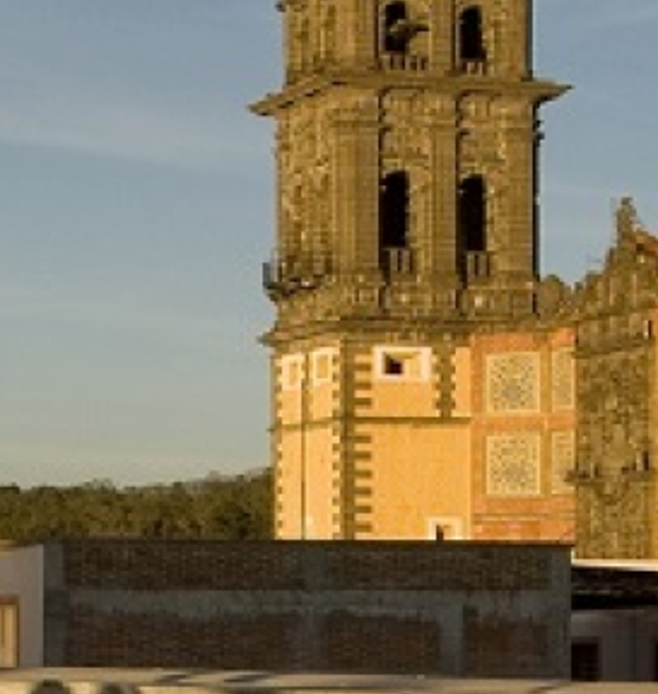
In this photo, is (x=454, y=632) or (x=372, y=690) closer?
(x=372, y=690)

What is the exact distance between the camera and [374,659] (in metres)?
62.5

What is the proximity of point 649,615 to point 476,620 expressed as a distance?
14788mm

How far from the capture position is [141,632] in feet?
200

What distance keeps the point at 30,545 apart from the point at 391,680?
20958 mm

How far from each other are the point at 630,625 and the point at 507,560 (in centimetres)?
1447

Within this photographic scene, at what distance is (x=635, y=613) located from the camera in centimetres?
7762

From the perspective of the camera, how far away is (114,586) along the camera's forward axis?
6096 centimetres

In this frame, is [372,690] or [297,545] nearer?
[372,690]

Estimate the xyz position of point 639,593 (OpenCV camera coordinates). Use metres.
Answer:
(6.45, 5.12, 72.78)

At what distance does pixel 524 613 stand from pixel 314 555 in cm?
422

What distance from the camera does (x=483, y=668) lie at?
62.8 meters

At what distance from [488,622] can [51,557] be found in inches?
332

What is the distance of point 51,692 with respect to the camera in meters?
38.2

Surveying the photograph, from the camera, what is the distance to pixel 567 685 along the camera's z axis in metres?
36.9

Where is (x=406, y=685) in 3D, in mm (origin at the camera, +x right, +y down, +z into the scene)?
(859, 3773, 39072)

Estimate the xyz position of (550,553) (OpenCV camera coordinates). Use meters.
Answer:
(4.06, 3.77, 64.17)

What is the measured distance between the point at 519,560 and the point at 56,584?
896cm

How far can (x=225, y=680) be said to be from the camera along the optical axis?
41764mm

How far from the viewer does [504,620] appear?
63811mm
